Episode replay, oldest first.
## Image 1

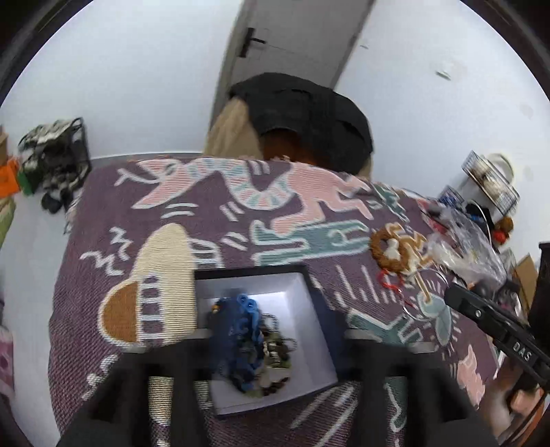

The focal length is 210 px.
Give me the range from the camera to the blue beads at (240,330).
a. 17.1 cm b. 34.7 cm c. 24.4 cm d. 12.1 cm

a.

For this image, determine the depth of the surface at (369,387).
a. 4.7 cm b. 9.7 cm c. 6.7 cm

a.

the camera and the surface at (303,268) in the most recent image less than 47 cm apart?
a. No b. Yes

b.

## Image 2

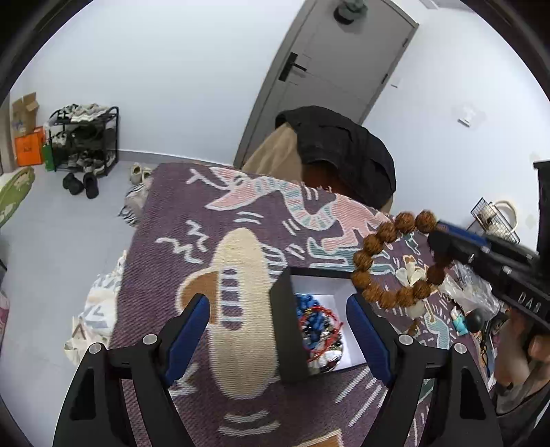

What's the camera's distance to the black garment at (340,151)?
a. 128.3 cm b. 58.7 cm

b.

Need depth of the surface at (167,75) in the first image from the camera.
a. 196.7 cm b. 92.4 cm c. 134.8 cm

b.

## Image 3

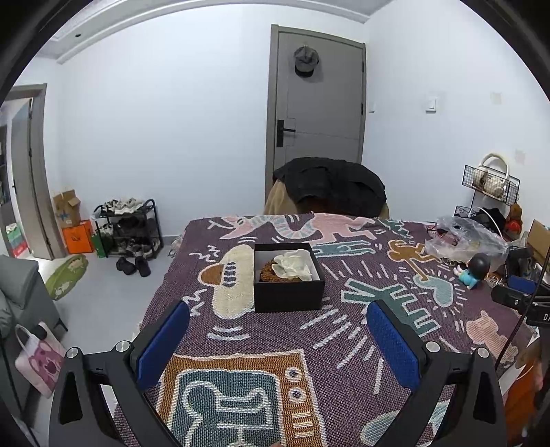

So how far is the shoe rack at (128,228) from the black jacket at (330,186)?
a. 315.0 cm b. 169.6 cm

b.

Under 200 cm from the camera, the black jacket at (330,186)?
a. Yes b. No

a.

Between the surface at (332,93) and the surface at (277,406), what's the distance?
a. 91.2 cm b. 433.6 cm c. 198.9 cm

c.

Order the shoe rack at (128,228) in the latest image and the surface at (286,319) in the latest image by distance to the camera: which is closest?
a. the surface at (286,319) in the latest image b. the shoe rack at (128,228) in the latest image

a.

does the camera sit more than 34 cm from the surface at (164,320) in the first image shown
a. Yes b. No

b.

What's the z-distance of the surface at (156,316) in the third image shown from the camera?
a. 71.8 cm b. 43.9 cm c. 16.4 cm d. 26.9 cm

d.

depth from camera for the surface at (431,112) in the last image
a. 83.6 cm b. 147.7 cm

a.

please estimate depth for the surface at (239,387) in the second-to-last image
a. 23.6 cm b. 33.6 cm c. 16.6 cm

c.

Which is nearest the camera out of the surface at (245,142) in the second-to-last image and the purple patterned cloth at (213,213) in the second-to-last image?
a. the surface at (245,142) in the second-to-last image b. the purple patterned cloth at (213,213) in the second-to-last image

b.

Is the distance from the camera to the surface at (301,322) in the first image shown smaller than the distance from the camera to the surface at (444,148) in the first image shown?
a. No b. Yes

b.

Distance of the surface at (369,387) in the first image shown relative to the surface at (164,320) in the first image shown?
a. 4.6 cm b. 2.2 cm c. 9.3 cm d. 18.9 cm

d.

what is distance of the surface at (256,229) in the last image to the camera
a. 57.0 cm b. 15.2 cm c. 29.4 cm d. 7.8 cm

a.

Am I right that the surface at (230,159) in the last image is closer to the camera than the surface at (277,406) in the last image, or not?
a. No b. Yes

a.

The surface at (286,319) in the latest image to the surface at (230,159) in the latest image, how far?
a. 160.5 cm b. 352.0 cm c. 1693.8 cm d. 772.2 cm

a.

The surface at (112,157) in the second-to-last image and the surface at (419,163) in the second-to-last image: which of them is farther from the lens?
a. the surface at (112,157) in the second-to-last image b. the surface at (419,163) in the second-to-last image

a.

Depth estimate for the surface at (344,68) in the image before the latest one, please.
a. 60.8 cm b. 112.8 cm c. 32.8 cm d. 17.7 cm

b.

